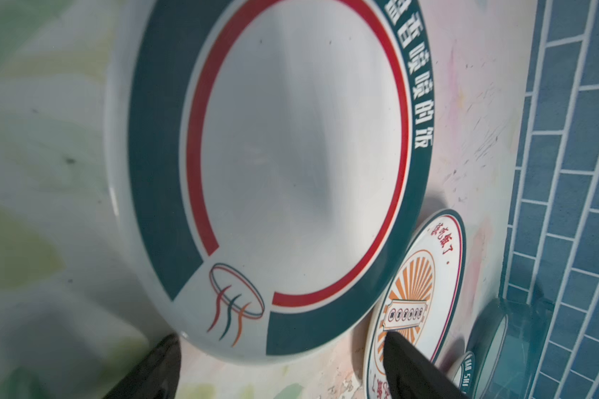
Measured from the fingertips, the teal-and-red-rimmed plate at (300, 148) is 7.9 cm away.
Right now, the sunburst plate at (419, 278) is 19.1 cm from the gripper tips.
